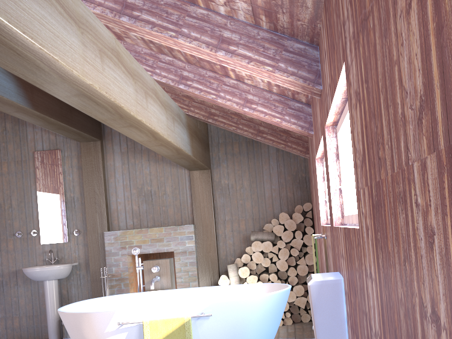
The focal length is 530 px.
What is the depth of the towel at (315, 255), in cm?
423.9
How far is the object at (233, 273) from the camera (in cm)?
641.1
